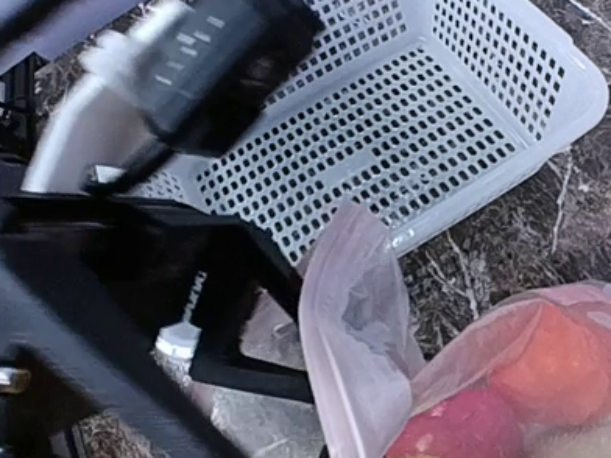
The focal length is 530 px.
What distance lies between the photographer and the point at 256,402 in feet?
1.302

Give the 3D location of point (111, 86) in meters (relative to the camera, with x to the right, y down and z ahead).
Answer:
(-0.054, -0.039, 0.138)

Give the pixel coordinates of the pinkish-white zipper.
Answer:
(351, 346)

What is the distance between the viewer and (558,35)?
1.084 ft

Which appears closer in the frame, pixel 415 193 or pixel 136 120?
pixel 136 120

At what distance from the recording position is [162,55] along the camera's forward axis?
13.1cm

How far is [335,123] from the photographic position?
48.0cm

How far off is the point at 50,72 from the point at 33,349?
0.723 m

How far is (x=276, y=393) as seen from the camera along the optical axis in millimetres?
196

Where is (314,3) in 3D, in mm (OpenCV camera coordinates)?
(6, -199, 446)

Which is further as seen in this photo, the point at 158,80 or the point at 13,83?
the point at 13,83

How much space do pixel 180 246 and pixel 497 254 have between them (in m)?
0.287

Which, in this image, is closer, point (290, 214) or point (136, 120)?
point (136, 120)

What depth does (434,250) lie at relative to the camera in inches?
15.98

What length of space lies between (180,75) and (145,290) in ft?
0.234

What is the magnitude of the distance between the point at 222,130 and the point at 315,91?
0.366m

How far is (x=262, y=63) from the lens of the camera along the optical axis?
0.140 meters

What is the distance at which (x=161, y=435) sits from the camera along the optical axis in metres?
0.091
